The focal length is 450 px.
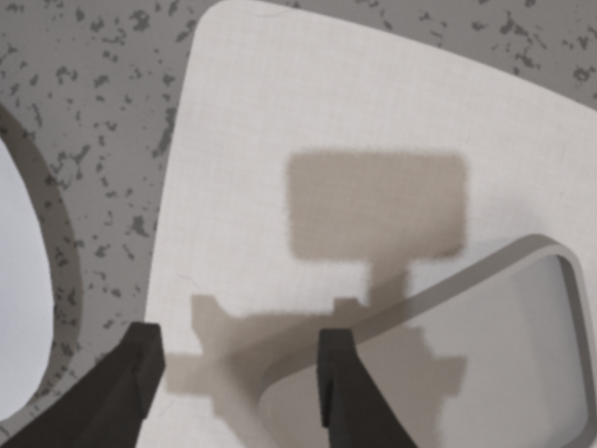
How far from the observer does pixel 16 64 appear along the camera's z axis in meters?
0.130

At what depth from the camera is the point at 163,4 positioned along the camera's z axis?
0.129m

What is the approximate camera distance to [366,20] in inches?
5.24

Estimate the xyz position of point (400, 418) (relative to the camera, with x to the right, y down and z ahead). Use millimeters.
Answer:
(41, 78, 169)

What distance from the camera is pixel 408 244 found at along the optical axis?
0.152m

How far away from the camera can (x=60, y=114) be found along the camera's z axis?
0.447ft

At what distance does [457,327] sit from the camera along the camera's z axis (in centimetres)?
15.9

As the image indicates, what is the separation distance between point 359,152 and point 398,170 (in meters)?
0.014

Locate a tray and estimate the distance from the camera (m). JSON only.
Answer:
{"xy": [468, 377], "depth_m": 0.165}

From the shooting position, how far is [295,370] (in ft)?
0.491

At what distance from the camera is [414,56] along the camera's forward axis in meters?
0.136

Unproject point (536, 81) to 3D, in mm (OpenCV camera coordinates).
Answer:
(84, -50, 139)
